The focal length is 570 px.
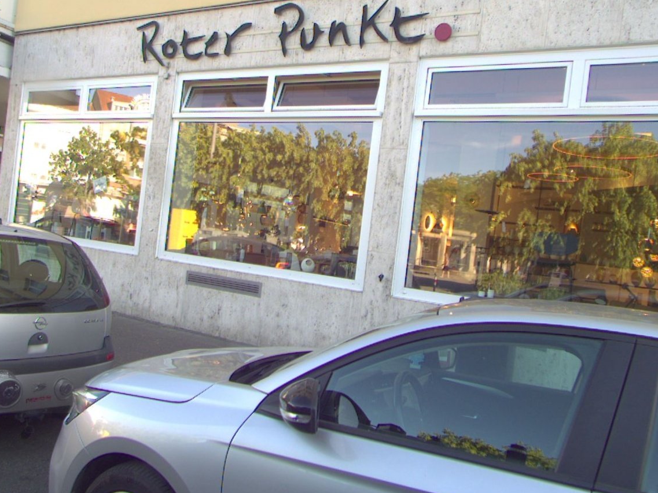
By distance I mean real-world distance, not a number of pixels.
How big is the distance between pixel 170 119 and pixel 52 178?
3.83 meters

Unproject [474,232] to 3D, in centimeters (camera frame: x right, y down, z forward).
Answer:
(286, -26, 1152)

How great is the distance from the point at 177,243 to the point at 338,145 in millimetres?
5070

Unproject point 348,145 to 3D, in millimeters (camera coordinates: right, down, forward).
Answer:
(379, -1966, 11688)

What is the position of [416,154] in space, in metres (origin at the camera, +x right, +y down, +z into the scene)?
(0.97, -0.99, 6.45)

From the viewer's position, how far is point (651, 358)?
65.8 inches

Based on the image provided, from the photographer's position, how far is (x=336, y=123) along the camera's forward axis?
706 cm

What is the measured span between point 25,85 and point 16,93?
240mm

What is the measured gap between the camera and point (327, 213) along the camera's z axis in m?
12.5

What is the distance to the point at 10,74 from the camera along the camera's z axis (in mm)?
9931

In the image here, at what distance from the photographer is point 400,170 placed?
650 centimetres

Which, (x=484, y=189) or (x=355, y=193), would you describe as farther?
(x=355, y=193)

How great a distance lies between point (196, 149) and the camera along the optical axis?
8.57 m

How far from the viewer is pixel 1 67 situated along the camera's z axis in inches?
387

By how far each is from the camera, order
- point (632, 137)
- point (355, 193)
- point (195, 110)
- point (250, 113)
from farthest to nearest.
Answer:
point (355, 193) → point (195, 110) → point (250, 113) → point (632, 137)

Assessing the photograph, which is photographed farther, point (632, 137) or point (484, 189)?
point (484, 189)

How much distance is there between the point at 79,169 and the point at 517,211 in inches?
545

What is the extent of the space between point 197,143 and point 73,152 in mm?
3721

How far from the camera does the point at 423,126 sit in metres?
6.41

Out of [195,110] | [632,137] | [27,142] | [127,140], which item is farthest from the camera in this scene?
[127,140]

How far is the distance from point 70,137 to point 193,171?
378cm

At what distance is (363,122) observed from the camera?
6779 millimetres

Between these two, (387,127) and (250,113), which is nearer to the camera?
(387,127)
